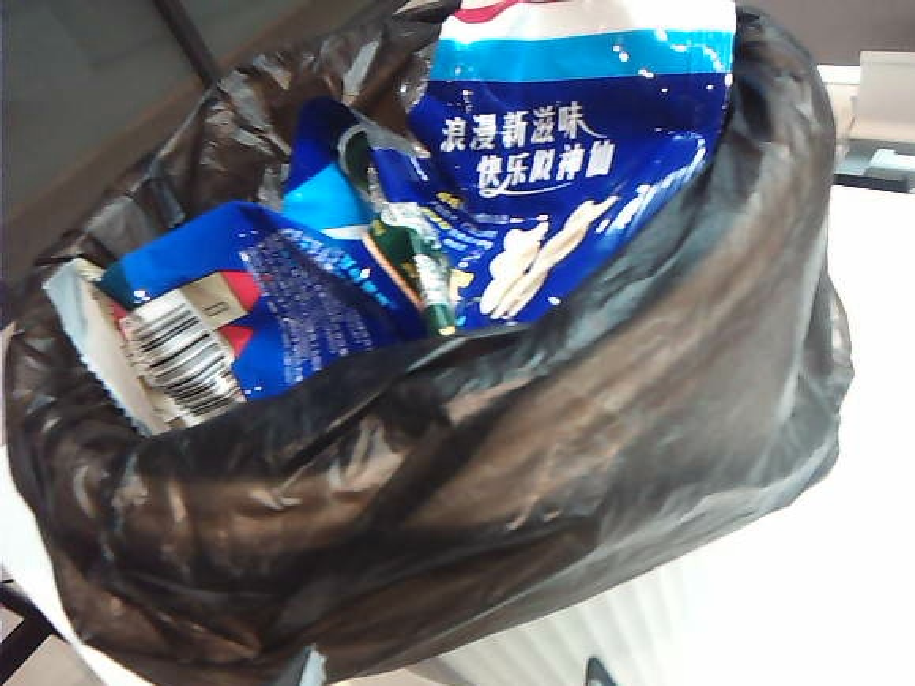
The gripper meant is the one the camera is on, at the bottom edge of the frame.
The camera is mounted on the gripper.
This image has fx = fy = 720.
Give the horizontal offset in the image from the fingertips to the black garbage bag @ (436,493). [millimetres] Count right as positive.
-6

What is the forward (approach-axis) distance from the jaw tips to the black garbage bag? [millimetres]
39

